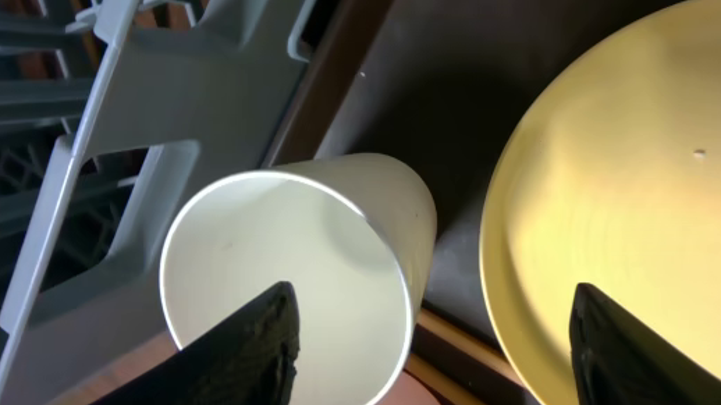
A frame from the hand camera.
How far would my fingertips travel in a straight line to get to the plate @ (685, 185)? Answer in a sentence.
The straight-line distance between the gripper tips and the plate @ (685, 185) is 0.128 m.
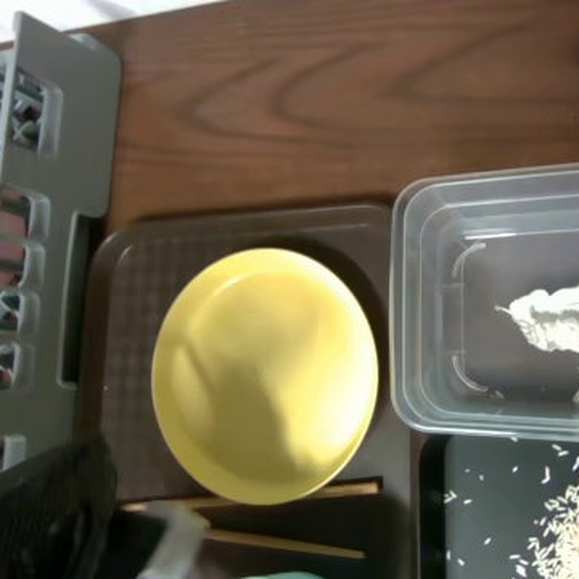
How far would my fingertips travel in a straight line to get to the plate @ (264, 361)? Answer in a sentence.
The straight-line distance between the gripper tips and the plate @ (264, 361) is 0.319 m.
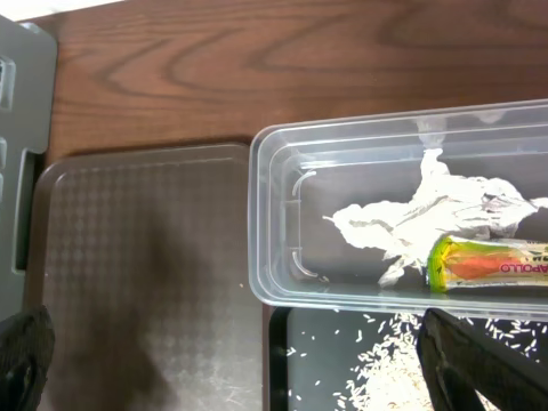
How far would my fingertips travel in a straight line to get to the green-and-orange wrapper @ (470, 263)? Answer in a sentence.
The straight-line distance between the gripper tips and the green-and-orange wrapper @ (470, 263) is 0.268 m.
